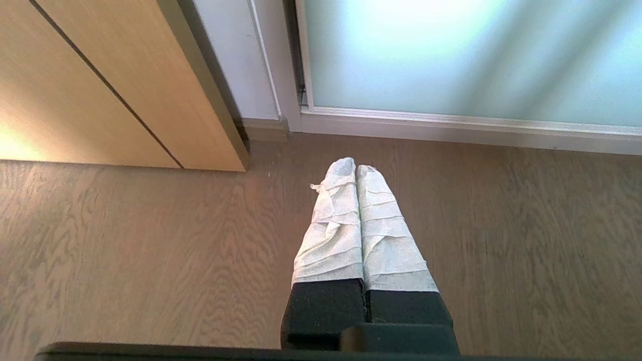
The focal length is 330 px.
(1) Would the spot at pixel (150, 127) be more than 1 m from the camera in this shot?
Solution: no
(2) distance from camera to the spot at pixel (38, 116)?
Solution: about 0.619 m
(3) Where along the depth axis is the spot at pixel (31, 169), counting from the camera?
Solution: about 0.828 m
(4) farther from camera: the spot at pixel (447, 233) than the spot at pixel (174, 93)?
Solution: yes
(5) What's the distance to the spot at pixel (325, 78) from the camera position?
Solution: about 0.698 m
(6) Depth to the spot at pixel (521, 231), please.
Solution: about 0.739 m
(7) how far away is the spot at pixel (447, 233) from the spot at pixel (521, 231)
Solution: about 0.170 m
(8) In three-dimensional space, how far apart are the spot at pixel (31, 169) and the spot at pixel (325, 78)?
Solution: about 0.797 m
